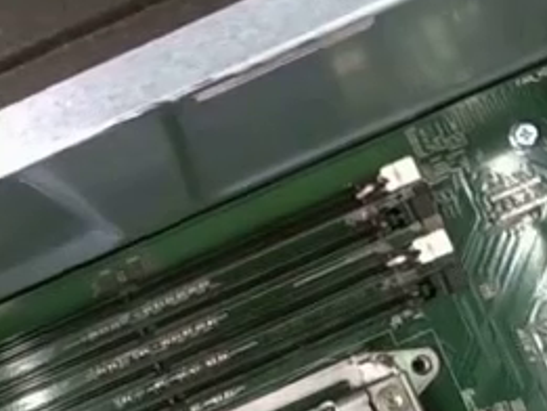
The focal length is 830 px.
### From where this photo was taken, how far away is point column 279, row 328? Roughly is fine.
Around 23 cm.

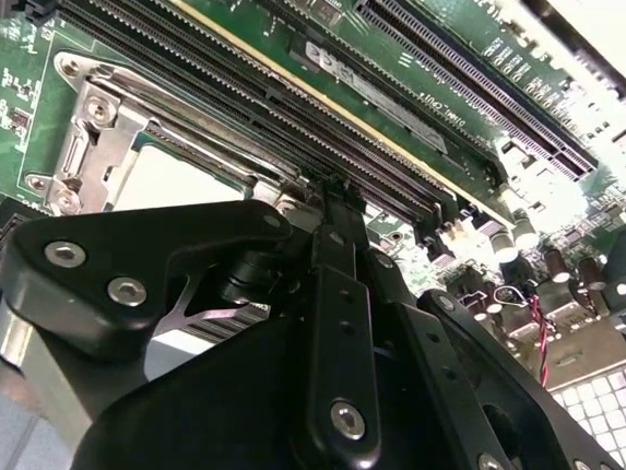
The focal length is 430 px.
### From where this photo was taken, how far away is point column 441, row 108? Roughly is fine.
Around 13 cm.

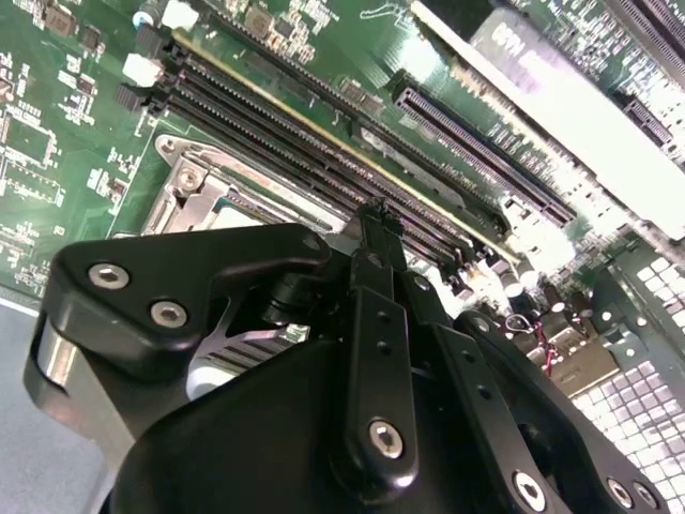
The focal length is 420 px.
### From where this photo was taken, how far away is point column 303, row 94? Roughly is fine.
Around 14 cm.

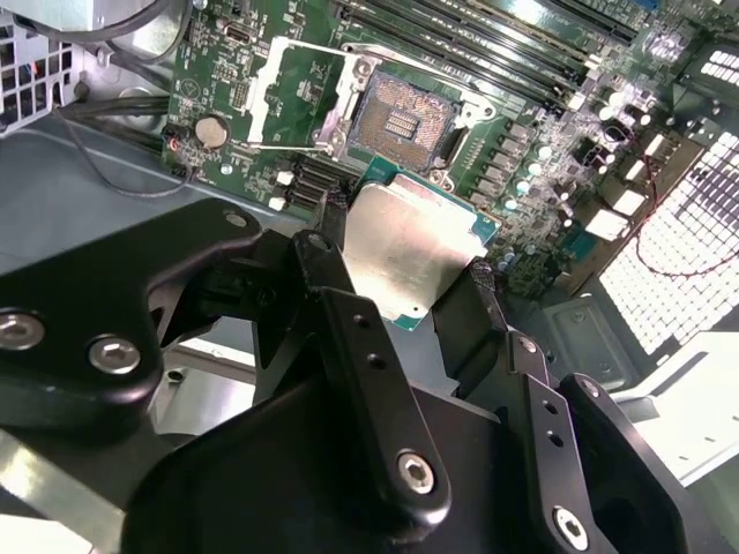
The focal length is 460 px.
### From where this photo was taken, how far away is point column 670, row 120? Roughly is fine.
Around 28 cm.

